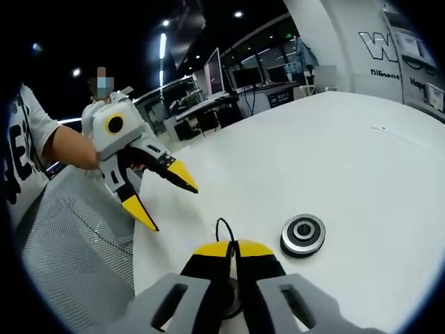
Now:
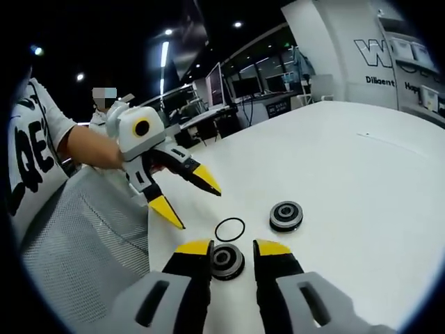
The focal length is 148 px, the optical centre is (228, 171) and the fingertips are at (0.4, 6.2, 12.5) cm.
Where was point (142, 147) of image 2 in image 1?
[117, 144]
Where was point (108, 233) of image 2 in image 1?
[96, 240]
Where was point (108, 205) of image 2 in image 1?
[93, 209]
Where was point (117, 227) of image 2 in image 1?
[103, 232]
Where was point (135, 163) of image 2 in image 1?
[111, 162]
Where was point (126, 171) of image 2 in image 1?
[102, 171]
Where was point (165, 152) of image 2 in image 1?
[141, 149]
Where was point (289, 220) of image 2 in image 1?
[309, 240]
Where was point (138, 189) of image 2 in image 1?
[112, 189]
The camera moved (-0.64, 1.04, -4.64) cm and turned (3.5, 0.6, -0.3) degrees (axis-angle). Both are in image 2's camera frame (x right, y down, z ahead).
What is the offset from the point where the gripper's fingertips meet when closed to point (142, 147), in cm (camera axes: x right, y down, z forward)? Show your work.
In image 1: (117, 144)
Lens distortion: too large to triangulate
Depth by eye: about 18.9 cm
Right of the camera: about -12.6 cm
Down from the camera: about -3.6 cm
Offset = (right, down, depth) - fingertips = (-12.6, -3.6, 18.9) - (0.4, 6.2, 12.5) = (-13.0, -9.8, 6.4) cm
If I closed now, would that point be between the fingertips? no
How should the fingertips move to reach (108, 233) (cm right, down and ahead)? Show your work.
In image 1: (96, 240)
Lens distortion: too large to triangulate
Depth by eye: about 17.6 cm
Right of the camera: about -20.8 cm
Down from the camera: about 10.8 cm
Offset = (right, down, depth) - fingertips = (-20.8, 10.8, 17.6) - (0.4, 6.2, 12.5) = (-21.2, 4.6, 5.1) cm
If I closed now, would that point be between the fingertips? no
